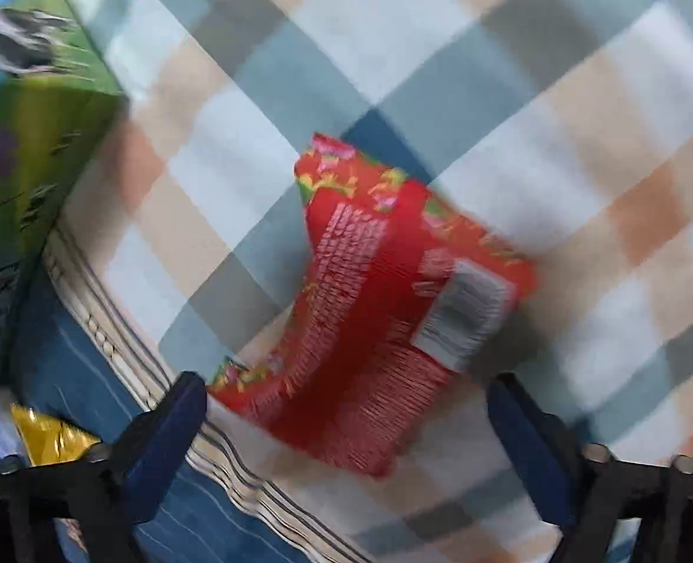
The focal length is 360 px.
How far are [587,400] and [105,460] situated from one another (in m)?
0.17

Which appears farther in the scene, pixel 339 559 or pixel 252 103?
pixel 339 559

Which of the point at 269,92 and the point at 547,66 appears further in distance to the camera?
the point at 269,92

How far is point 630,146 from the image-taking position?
3.47 inches

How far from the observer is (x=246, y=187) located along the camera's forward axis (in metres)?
0.12

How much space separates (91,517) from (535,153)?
0.15 m

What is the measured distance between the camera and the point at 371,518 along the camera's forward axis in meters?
0.16

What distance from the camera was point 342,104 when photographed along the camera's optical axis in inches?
4.17

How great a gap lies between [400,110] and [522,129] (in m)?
0.04

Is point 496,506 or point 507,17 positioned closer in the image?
point 507,17

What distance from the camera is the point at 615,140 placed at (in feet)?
0.29

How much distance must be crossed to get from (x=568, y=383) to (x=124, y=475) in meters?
0.15

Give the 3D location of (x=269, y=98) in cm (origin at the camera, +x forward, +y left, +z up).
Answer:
(11.0, 2.6, 6.2)

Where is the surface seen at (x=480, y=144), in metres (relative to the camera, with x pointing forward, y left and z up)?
(0.101, -0.041, 0.042)

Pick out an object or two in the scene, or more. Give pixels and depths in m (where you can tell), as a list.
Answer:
- yellow bag [49,440]
- red snack bag [383,317]
- checked cloth [525,51]: 0.088 m

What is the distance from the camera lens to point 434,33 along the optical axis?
0.09 meters

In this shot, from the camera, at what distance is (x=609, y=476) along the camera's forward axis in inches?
2.24

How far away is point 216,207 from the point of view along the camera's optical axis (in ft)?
0.42
